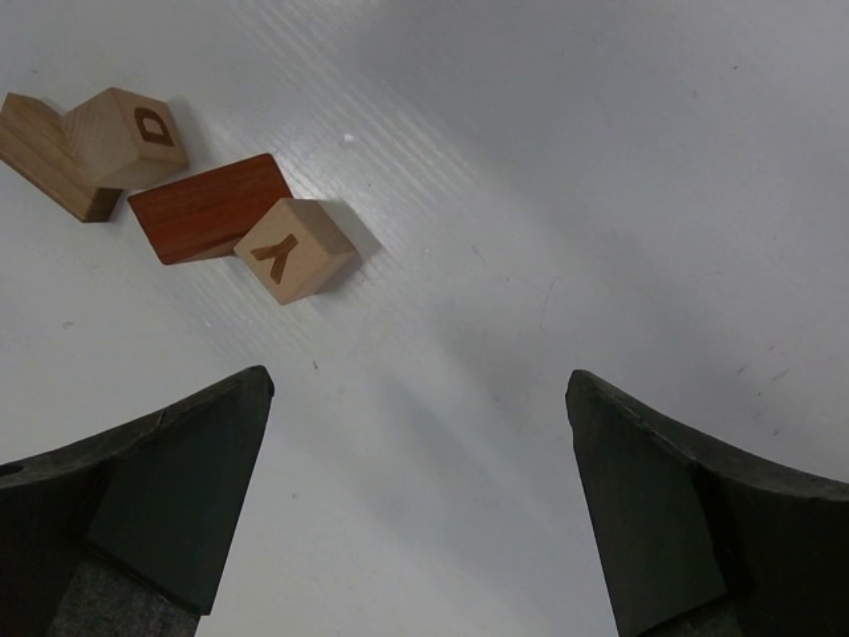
- Give your best guess for how wide the small tan cube at x=296, y=248 is. (Unit: centimetres)
- 3.8 centimetres.
- In this picture, how far from the camera is the small tan cube at x=296, y=248 in centimetres?
- 19.8 centimetres.
